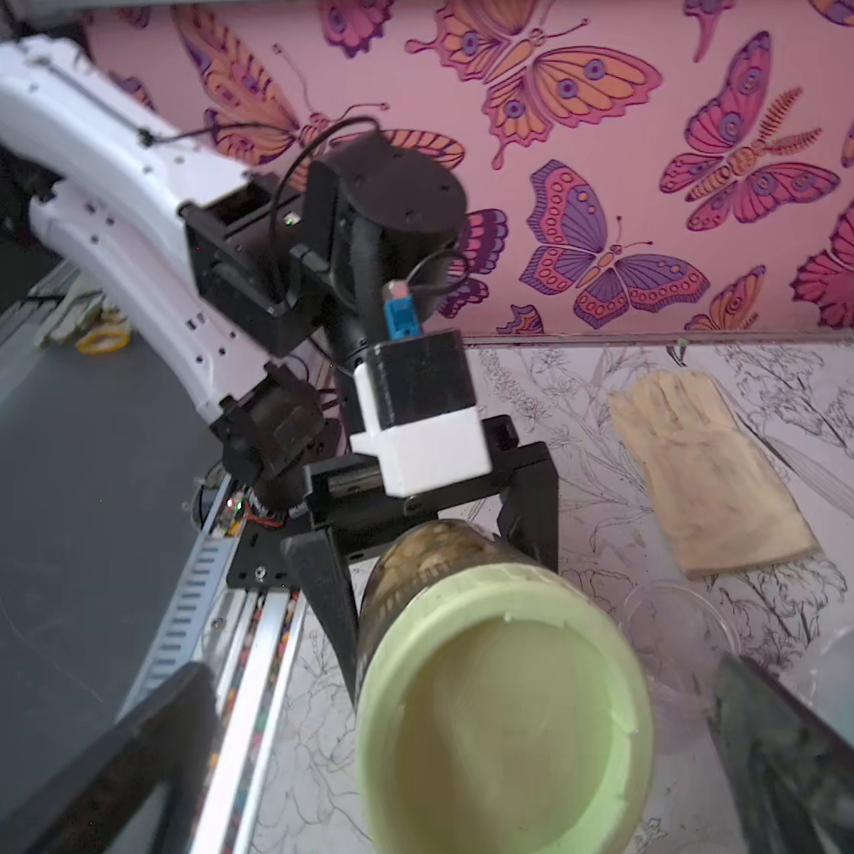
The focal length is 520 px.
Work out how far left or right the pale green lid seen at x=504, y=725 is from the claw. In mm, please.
From here, 11 millimetres right.

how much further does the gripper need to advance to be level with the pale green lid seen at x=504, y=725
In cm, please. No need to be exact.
It's 3 centimetres.

